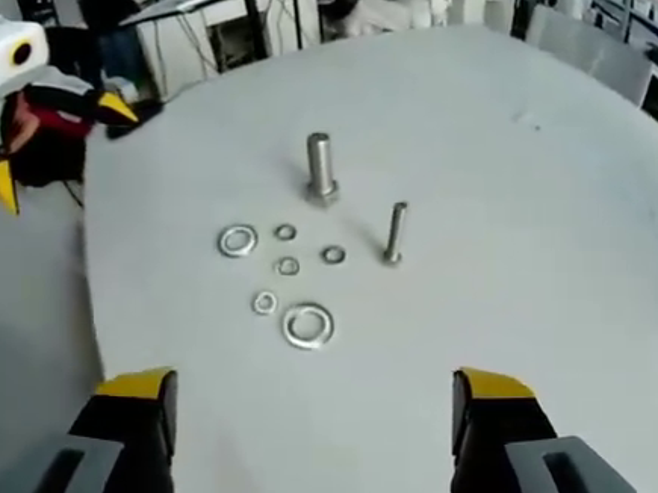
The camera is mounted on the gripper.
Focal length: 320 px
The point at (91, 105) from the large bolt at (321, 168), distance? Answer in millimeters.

239mm

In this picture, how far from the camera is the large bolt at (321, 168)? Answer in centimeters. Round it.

26cm

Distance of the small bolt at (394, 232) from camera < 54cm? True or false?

true

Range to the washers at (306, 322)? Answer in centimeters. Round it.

22cm

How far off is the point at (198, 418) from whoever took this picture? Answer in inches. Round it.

7in

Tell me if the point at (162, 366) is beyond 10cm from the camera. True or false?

true

